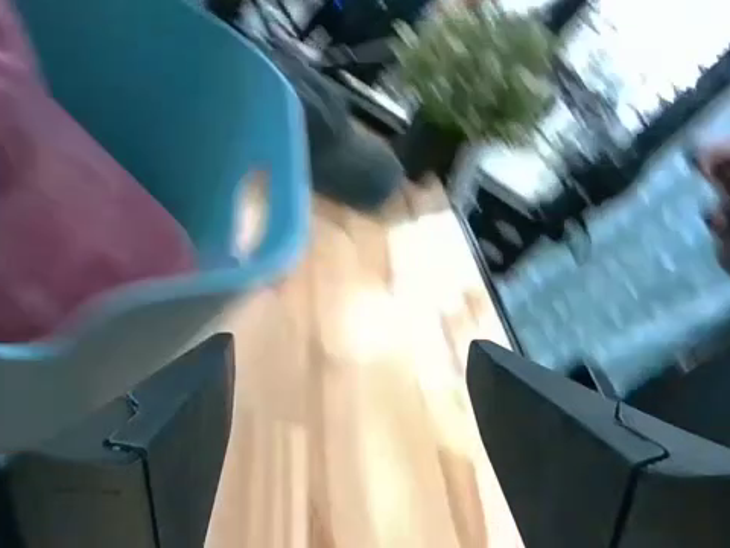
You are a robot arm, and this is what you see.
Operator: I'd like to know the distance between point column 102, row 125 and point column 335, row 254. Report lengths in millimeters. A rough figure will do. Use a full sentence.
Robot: The direct distance between point column 102, row 125 and point column 335, row 254 works out to 196 mm.
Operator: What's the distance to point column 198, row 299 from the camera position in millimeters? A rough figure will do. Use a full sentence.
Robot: The camera is separated from point column 198, row 299 by 115 mm.
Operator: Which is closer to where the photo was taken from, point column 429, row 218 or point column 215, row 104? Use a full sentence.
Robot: When point column 429, row 218 and point column 215, row 104 are compared by distance to the camera, the closer is point column 215, row 104.
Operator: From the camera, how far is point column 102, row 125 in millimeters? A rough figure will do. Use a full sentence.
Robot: Point column 102, row 125 sits 239 mm from the camera.
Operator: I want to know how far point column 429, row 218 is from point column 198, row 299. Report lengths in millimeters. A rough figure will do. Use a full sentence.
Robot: A straight line from point column 429, row 218 to point column 198, row 299 would be 463 mm long.
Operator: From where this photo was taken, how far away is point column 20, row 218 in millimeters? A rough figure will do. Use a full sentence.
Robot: Point column 20, row 218 sits 147 mm from the camera.
